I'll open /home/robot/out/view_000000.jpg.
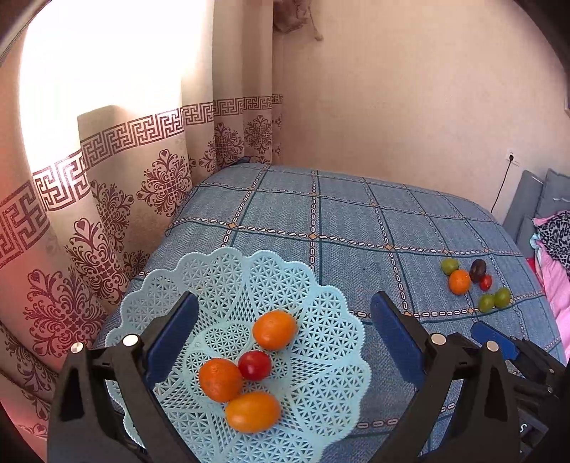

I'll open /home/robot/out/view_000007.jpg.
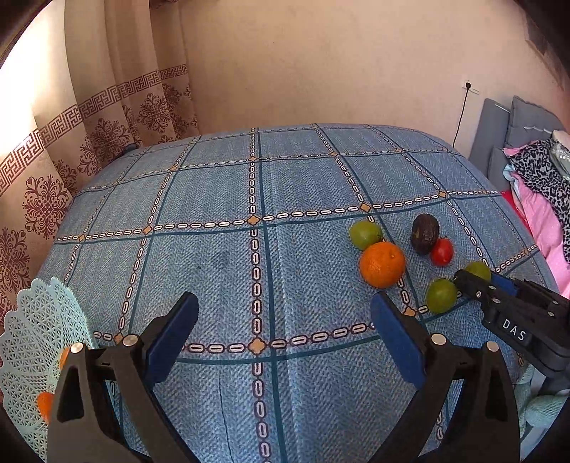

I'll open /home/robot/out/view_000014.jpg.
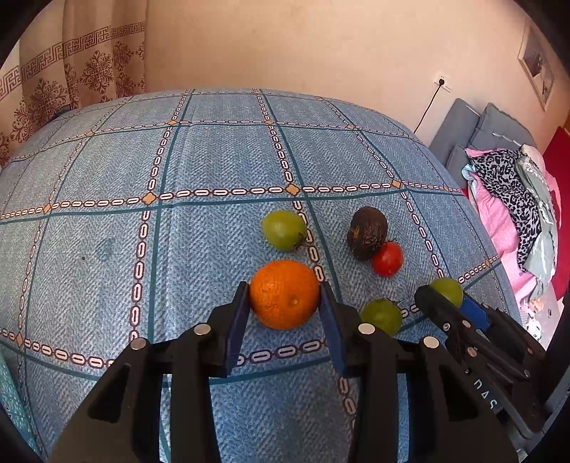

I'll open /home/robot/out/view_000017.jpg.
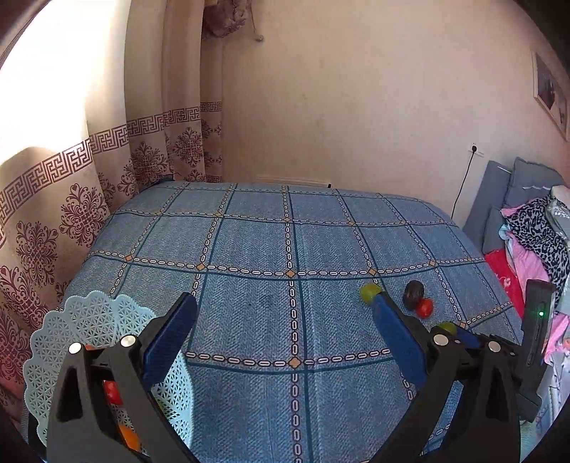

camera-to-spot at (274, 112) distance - 960 mm
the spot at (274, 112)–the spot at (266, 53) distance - 316 mm
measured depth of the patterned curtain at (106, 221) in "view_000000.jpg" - 291 mm
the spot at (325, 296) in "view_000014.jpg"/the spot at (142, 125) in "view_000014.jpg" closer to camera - The spot at (325, 296) in "view_000014.jpg"
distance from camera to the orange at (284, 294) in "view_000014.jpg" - 107 mm
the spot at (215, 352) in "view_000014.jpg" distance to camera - 69 mm
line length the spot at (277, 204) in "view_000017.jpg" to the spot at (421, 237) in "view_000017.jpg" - 309 mm
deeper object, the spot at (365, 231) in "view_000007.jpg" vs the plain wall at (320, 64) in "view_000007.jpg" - The plain wall at (320, 64) in "view_000007.jpg"
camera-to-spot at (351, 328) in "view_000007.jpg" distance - 152 mm
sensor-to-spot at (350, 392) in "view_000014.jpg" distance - 108 mm
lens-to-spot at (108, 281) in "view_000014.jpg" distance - 114 mm
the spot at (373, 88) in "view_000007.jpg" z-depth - 839 mm
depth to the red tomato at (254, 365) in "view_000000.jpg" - 159 mm
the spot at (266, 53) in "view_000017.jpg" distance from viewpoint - 782 mm
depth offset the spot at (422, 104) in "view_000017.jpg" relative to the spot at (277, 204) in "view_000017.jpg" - 402 mm
